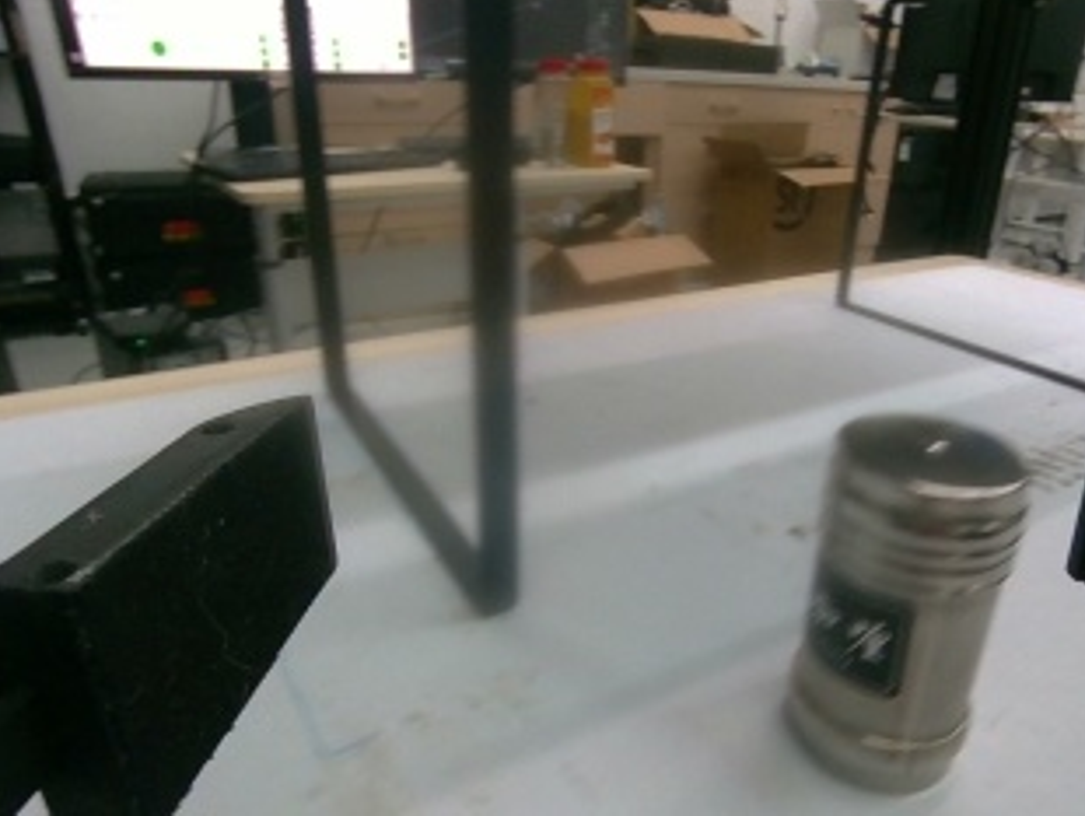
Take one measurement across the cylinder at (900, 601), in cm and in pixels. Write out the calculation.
Real span ≈ 3.6 cm
Opposite edges: (812, 584), (987, 619)
Span in the image = √((987 - 812)² + (619 - 584)²) = 178 px
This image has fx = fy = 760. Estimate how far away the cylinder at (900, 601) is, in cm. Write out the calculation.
Distance = focal length · real span / span in the image = 760 · 3.6 / 178 = 15.4 cm
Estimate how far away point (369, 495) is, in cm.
28.8
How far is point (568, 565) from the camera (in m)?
0.252
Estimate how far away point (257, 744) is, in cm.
18.0
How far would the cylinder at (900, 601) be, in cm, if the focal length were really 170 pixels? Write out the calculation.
Distance = focal length · real span / span in the image = 170 · 3.6 / 178 = 3.4 cm
